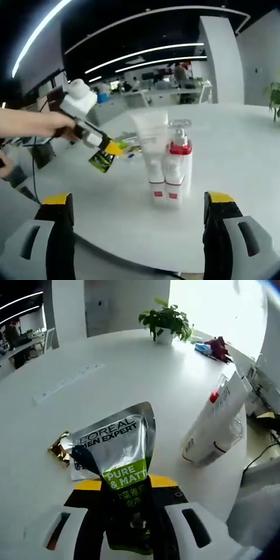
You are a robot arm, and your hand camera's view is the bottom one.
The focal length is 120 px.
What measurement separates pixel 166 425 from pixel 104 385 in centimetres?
22.1

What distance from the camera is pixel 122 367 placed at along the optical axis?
1.458 feet

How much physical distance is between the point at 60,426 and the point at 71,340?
2.707 meters

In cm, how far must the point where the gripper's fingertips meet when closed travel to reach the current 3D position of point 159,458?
12.0

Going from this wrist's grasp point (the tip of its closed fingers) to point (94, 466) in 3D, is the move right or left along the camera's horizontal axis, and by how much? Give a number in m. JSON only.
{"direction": "left", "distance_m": 0.020}

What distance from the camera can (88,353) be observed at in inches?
21.25

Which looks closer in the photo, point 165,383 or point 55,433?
point 55,433

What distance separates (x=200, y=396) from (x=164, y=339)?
60.1 centimetres

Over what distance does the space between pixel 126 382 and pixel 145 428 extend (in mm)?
291

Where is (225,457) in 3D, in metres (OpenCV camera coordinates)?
(0.214, 0.088, 0.238)

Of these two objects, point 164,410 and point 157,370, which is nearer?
point 164,410

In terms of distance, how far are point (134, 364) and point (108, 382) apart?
169 millimetres

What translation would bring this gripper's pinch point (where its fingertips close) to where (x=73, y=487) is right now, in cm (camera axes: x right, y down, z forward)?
(-9.5, 6.9, 4.6)

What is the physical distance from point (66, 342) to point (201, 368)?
8.629 feet

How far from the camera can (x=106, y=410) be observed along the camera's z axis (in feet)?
0.947

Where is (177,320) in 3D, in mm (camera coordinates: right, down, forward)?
(267, -639, 584)

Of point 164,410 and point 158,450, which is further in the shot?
point 164,410

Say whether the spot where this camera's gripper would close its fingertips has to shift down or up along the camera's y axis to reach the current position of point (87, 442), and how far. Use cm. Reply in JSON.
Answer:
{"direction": "up", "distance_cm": 2.8}

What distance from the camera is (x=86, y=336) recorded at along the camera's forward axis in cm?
215.3

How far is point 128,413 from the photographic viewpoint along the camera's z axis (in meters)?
0.120

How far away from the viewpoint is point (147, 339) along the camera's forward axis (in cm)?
80.7

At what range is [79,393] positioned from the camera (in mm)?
326

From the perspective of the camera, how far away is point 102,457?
98 millimetres

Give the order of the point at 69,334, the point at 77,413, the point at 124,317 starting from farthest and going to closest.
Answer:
the point at 124,317
the point at 69,334
the point at 77,413

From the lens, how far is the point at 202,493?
18.4cm

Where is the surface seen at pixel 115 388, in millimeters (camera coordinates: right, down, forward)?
(-72, -94, 351)

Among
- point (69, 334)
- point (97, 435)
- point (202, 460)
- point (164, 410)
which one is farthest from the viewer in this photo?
point (69, 334)
